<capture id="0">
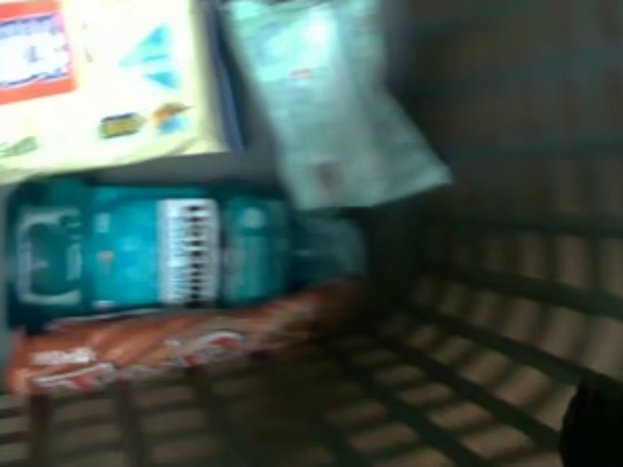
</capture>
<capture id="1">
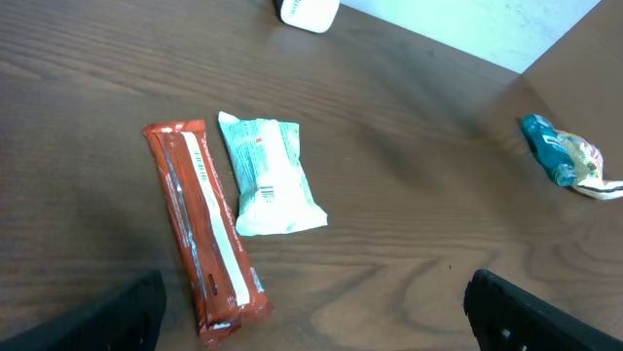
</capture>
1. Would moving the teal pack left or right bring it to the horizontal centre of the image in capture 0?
Right
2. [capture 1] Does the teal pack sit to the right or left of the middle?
Right
